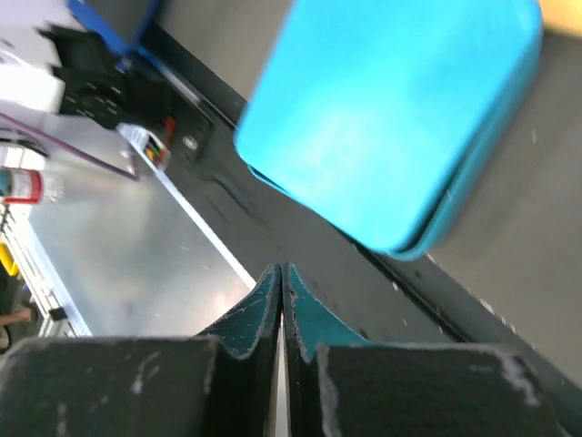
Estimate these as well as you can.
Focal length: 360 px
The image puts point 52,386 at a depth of 1.2 inches.
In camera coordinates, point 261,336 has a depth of 3.0 inches.
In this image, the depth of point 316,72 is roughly 11.1 inches.
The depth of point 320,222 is 14.5 inches.
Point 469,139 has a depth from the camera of 9.0 inches.
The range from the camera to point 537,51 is 8.7 inches.
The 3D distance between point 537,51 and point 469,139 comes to 2.6 inches.
